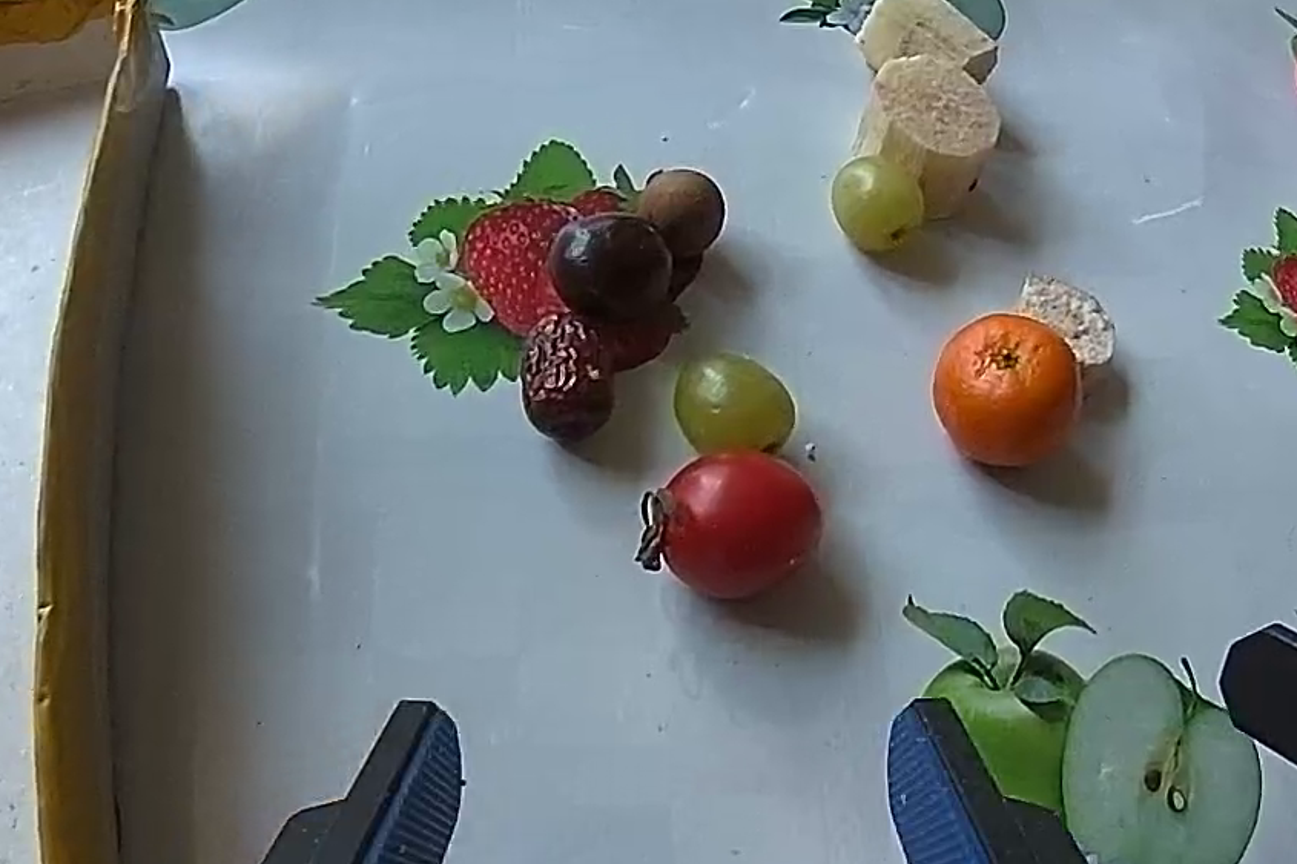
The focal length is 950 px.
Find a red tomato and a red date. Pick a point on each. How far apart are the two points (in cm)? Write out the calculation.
Red tomato: at (739, 522), depth ≈ 18.1 cm
Red date: at (570, 376), depth ≈ 19.8 cm
Offset across the image ≈ 4.5 cm
Depth offset = 19.8 − 18.1 = 1.7 cm
Straight-line distance = √(offset across the image² + depth offset²) = √(4.5² + 1.7²) = 4.8 cm
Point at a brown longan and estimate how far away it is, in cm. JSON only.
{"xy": [682, 211], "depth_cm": 22.2}
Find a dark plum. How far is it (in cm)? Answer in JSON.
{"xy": [608, 264], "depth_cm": 20.9}
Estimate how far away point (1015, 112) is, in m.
0.281
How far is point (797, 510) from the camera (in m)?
0.186
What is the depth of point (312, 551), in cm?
19.1
